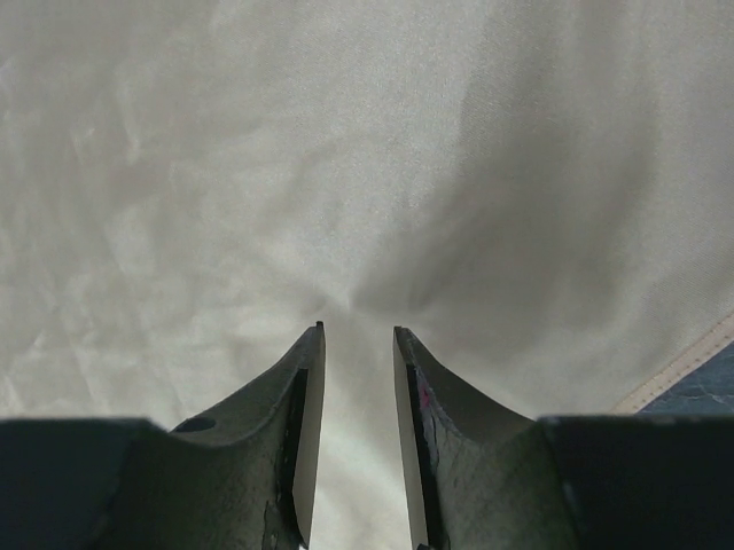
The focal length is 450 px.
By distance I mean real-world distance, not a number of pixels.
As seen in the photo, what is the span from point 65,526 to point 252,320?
156 millimetres

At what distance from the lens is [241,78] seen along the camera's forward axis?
14.9 centimetres

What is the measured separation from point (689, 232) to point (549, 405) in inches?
2.75

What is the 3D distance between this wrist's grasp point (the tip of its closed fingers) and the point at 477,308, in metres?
0.041

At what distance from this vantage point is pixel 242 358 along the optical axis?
19.3cm

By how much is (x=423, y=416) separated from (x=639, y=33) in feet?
0.354

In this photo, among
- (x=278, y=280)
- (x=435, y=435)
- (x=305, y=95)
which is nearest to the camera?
(x=435, y=435)

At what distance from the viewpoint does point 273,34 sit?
0.141 m

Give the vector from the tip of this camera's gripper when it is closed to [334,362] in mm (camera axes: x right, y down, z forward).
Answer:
(-10, 13, 28)

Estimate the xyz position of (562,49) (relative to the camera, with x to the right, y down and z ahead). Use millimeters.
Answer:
(52, -60, 117)

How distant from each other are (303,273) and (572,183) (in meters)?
0.095

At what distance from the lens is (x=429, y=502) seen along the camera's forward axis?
0.250 ft

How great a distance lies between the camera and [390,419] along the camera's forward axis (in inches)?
7.02

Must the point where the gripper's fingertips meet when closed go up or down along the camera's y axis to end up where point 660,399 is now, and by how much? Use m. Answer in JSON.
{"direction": "down", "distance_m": 0.018}

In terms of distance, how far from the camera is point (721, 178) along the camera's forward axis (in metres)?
0.116

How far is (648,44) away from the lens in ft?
0.365

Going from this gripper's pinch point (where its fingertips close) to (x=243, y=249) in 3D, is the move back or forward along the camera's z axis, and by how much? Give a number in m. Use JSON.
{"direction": "forward", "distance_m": 0.024}

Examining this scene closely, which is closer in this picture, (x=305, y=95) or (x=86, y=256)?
(x=305, y=95)

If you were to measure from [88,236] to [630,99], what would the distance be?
211mm

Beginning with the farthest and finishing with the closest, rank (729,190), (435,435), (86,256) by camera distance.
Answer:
1. (86,256)
2. (729,190)
3. (435,435)

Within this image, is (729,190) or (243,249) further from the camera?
(243,249)

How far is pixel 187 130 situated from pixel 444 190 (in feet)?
0.315

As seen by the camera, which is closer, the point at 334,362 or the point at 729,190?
the point at 729,190

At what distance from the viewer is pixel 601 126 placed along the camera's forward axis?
121mm

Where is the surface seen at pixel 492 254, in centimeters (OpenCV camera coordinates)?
(4.1, -0.7, 14.2)

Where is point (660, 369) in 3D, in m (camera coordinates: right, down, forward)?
(0.092, 0.029, 0.138)

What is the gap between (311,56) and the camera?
139mm
